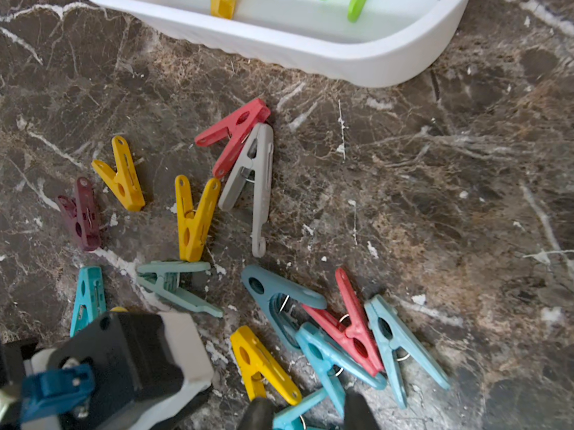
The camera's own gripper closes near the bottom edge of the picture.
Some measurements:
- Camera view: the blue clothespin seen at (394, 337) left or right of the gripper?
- right
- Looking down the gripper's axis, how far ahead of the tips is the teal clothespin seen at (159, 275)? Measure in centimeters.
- 13.4 centimeters
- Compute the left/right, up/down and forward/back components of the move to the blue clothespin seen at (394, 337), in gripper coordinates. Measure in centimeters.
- 4.6 centimeters right, 4.7 centimeters down and 7.6 centimeters forward
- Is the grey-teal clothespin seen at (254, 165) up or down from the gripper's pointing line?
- up
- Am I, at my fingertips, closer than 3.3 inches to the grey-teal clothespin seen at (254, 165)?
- no
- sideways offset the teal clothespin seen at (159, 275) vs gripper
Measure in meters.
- 0.103 meters left
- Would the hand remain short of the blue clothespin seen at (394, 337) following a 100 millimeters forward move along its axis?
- no
